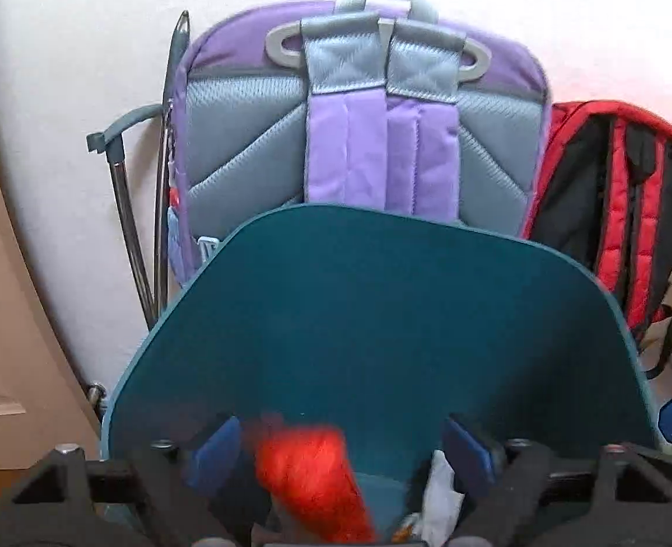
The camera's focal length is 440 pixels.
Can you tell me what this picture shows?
A robot gripper's view into a dark teal bin with a blurry red item and some other things inside, with a purple and grey bag and a red and black bag behind it near a pale wall.
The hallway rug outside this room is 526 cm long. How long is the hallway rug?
The hallway rug is 526 cm long.
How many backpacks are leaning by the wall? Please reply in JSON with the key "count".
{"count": 2}
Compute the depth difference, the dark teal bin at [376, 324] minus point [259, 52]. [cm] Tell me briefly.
About 4.8 cm further away.
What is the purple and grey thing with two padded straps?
A backpack
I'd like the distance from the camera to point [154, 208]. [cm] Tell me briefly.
Close to 52.2 cm.
